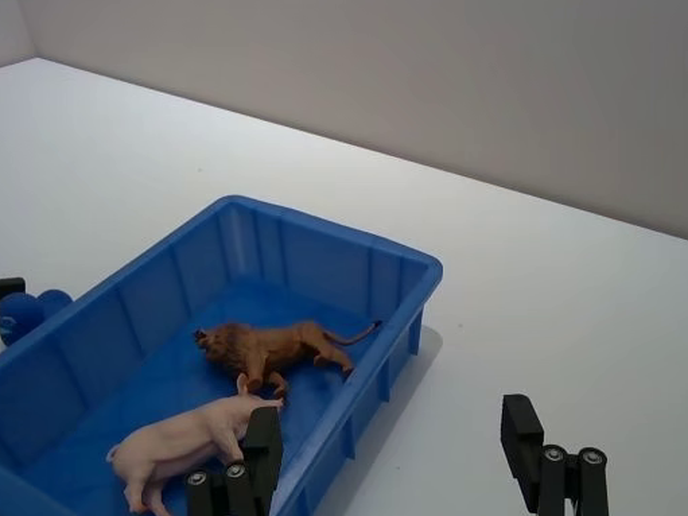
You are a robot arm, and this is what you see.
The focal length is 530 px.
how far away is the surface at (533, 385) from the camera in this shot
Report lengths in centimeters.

35 cm

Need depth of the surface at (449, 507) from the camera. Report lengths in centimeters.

28 cm

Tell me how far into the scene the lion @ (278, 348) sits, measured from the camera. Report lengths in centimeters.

34 cm

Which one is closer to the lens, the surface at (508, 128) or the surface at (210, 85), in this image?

the surface at (508, 128)

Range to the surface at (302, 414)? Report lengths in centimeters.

33 cm

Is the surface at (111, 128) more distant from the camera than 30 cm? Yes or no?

yes

